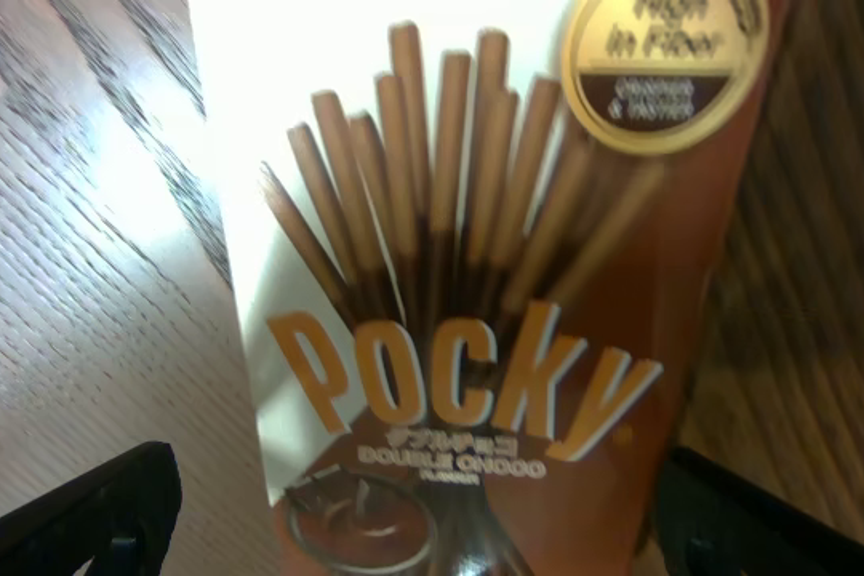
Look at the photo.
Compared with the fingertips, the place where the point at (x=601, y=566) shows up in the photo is lower.
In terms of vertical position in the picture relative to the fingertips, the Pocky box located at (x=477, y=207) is further up.
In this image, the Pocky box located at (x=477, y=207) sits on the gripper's right.
